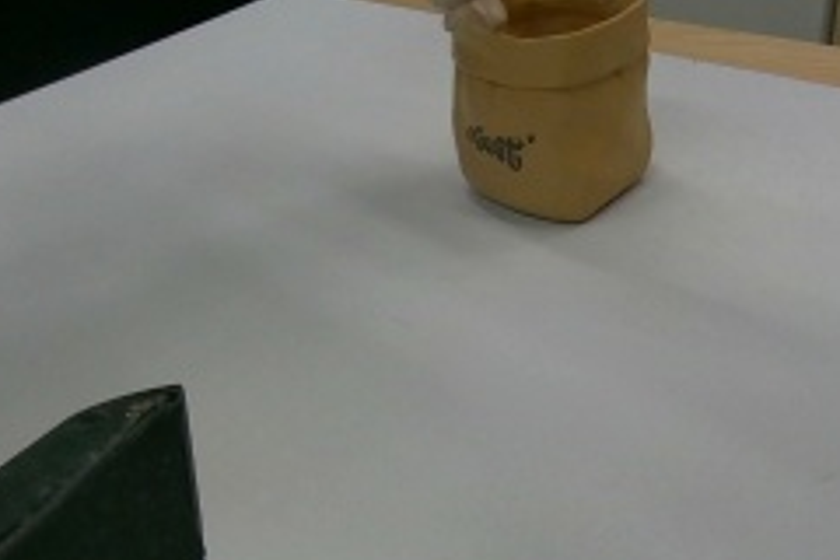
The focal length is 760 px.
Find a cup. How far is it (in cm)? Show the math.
Position in the image: (554, 99)
Edge pixels: (453, 89), (645, 89)
Size in the image = 645 − 453 = 192 px
Physical size ≈ 7.5 cm
Distance from the camera = focal length × physical size ÷ size in the image = 760 × 7.5 ÷ 192 = 29.7 cm
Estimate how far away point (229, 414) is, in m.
0.256
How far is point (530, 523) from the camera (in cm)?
20.4
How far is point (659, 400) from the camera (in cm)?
23.1
